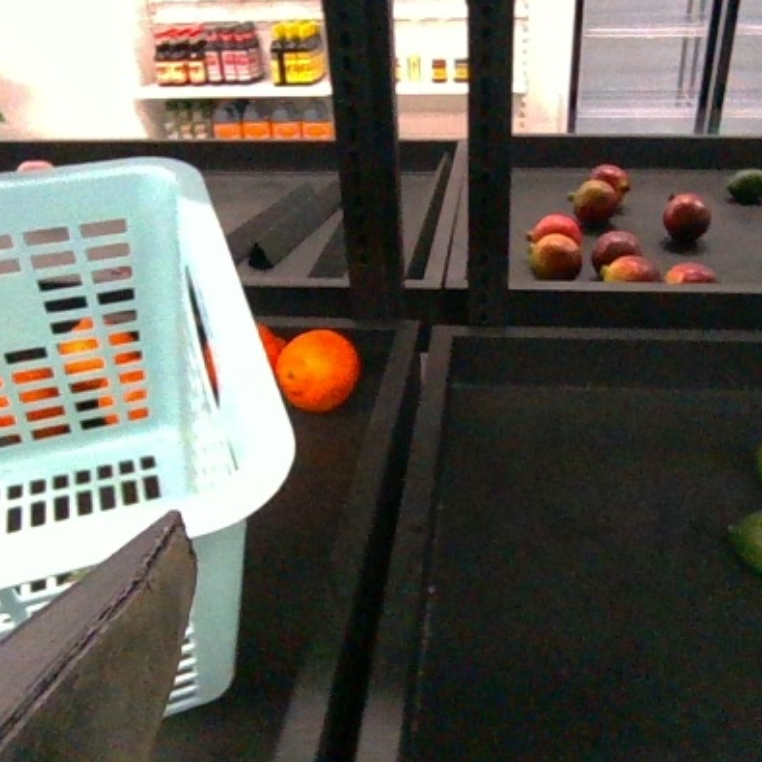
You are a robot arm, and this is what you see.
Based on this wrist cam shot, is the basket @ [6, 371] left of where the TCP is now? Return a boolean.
True
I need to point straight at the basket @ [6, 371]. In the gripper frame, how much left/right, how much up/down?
26.6 cm left, 16.9 cm down
